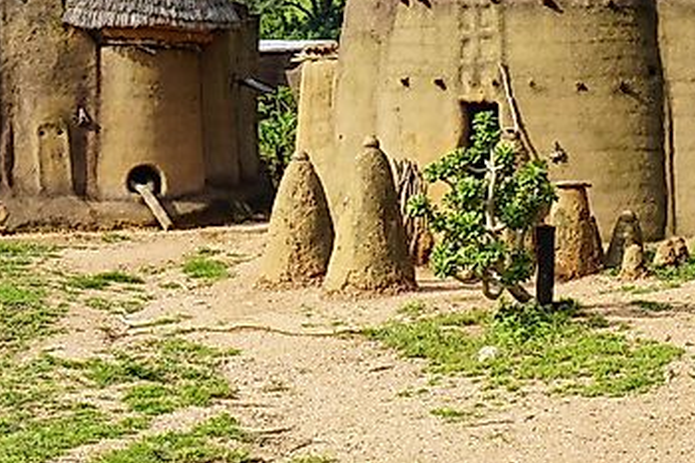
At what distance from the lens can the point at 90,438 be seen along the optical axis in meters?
10.0

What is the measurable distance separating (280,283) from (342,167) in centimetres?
281

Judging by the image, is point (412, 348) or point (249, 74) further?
point (249, 74)

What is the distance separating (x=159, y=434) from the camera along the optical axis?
10.2 meters

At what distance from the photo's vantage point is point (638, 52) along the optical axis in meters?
16.2

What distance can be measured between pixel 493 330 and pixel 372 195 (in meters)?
2.43

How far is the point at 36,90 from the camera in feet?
68.4

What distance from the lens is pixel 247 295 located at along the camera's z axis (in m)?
15.6

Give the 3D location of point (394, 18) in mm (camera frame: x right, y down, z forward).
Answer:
(471, -2153, 17394)

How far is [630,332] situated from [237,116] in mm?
11200

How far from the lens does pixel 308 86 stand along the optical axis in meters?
19.6

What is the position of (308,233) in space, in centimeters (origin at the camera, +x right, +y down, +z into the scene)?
(-35, 2, 1573)

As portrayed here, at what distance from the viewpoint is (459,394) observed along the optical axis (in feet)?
36.9

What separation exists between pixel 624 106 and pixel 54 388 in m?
6.86

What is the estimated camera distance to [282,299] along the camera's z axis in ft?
49.8

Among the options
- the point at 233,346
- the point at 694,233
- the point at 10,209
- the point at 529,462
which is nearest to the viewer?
the point at 529,462

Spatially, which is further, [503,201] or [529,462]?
[503,201]

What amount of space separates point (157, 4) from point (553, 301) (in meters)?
8.94

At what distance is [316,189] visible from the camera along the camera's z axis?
15.9m

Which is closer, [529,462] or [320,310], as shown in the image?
[529,462]

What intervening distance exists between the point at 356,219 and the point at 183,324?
5.84 ft

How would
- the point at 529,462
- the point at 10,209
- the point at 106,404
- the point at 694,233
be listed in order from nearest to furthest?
the point at 529,462 < the point at 106,404 < the point at 694,233 < the point at 10,209

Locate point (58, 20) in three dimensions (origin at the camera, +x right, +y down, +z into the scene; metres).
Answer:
(-3.46, -2.53, 20.86)
